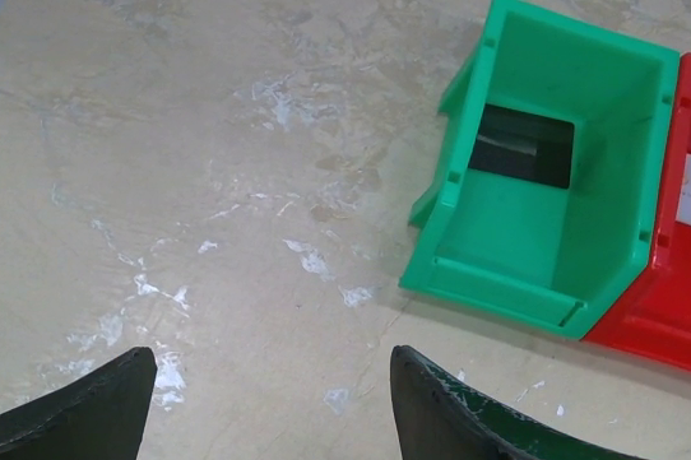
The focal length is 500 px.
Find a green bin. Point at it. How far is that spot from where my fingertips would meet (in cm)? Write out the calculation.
Where the fingertips would meet: pixel (270, 357), depth ≈ 14.8 cm
Green bin: pixel (534, 215), depth ≈ 35.4 cm
Forward = object depth - fingertip depth = 35.4 - 14.8 = 20.6 cm
Right of the fingertips ≈ 17.8 cm
Down from the fingertips ≈ -6.7 cm
Straight-line distance = √(forward² + right² + down²) = √(20.6² + 17.8² + (-6.7)²) = 28.0 cm
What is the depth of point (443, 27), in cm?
38.1
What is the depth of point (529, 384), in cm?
33.3
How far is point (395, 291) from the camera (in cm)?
33.9
